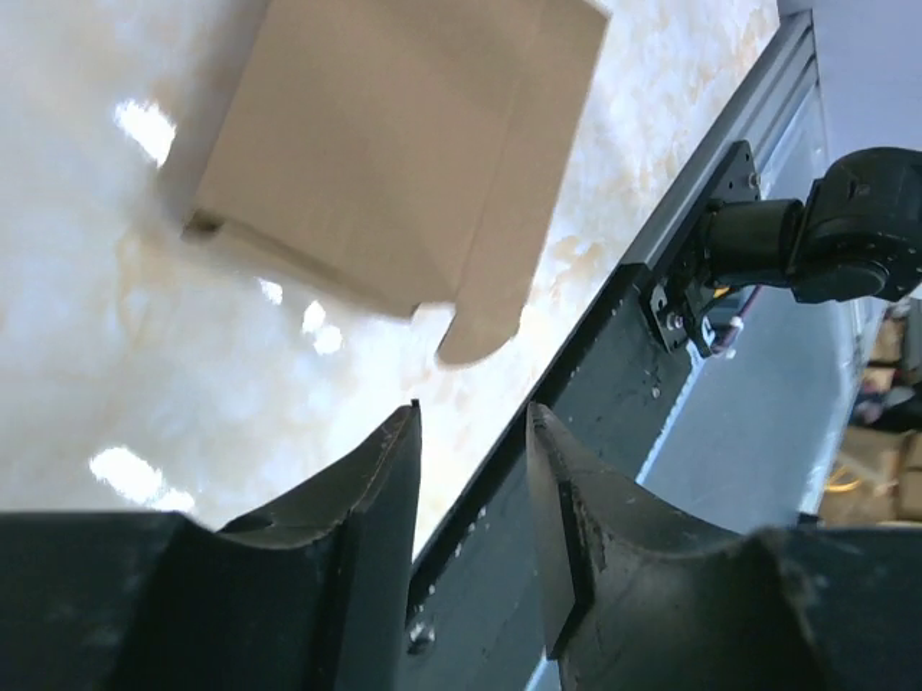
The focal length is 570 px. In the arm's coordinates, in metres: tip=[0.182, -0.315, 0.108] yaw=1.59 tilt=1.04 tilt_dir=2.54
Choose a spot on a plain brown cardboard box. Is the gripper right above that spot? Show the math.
Plain brown cardboard box: at (392, 150)
Going straight down, the gripper lands at: (304, 380)
Gap right in the picture ~ 0.009 m
Gap up in the picture ~ 0.079 m
Picture right, in the arm's axes = (cos(yaw), sin(yaw)) = (cos(1.59), sin(1.59)) = (-0.019, 1.000)
Picture up, in the arm's axes = (-sin(yaw), cos(yaw)) = (-1.000, -0.019)
Move = gap right * picture right + gap up * picture up = 0.009 * (-0.019, 1.000) + 0.079 * (-1.000, -0.019) = (-0.079, 0.007) m
Goal = tip + move = (0.182, -0.315) + (-0.079, 0.007) = (0.103, -0.308) m
Length of the move = sqrt((-0.079)**2 + 0.007**2) = 0.079 m
Lined up (within 0.02 m)? 0.079 >= 0.02, so no
